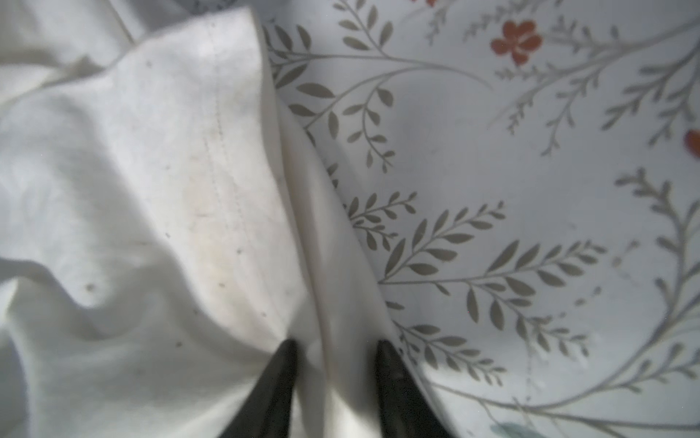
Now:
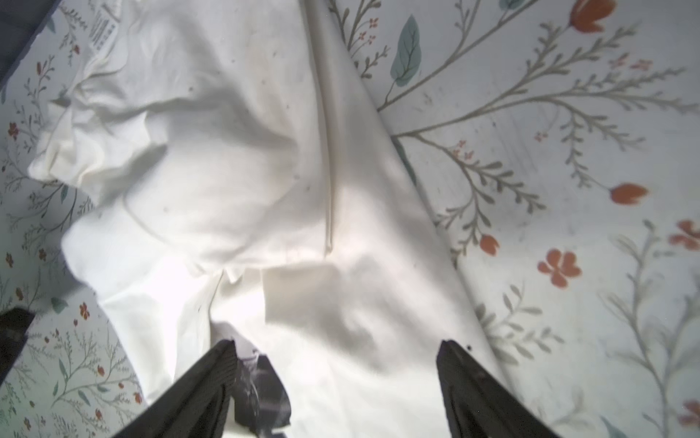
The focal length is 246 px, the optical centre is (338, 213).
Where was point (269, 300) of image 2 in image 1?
out of view
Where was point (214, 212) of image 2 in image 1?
out of view
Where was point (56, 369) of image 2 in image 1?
out of view
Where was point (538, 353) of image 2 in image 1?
out of view
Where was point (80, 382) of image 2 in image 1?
out of view
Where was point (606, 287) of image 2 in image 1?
out of view
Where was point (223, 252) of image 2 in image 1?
out of view
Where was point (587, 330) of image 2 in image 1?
out of view
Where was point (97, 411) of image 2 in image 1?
out of view
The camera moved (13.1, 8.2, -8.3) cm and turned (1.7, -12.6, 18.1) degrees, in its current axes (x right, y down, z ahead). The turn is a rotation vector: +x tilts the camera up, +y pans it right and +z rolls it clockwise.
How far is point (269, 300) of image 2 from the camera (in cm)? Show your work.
Match in image 1: out of view, so can't triangulate
Estimated depth ≈ 15.3 cm
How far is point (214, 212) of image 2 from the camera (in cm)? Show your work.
Match in image 1: out of view, so can't triangulate
Estimated depth ≈ 14.0 cm
